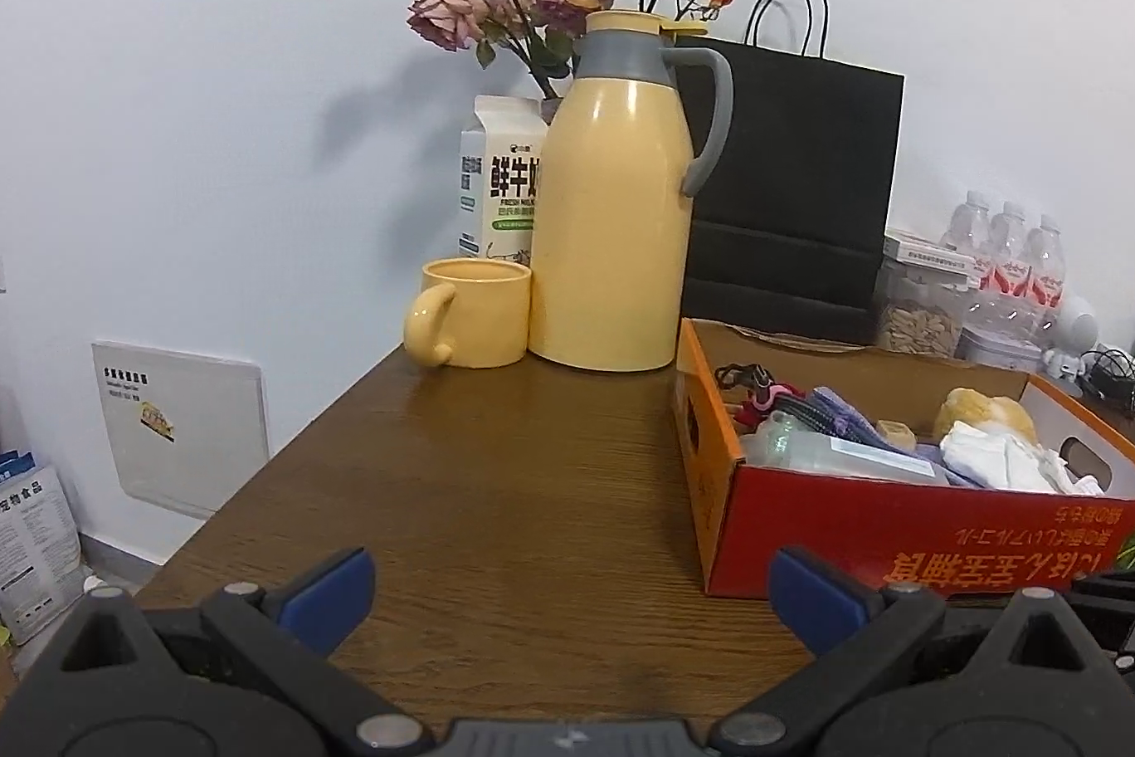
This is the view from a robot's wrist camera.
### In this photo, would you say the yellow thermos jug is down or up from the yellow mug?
Up.

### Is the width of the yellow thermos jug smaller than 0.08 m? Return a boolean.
False

